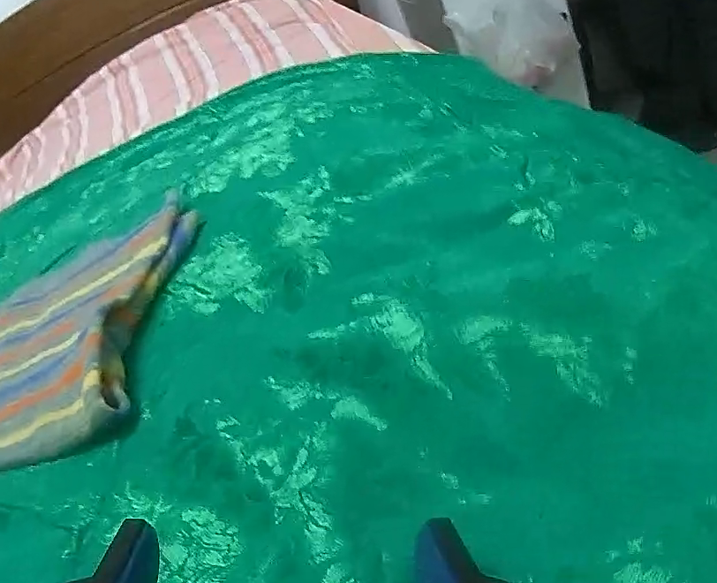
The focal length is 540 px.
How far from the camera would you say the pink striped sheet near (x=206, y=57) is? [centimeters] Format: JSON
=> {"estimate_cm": 133.0}
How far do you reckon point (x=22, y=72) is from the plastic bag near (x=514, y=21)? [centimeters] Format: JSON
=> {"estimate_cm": 158.8}
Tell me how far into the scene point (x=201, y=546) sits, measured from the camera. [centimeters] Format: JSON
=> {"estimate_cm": 17.2}
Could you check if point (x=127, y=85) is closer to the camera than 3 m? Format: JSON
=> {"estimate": true}
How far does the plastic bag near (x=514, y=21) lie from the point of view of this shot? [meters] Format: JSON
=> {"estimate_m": 1.440}
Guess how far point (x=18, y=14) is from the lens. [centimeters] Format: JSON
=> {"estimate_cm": 143.6}
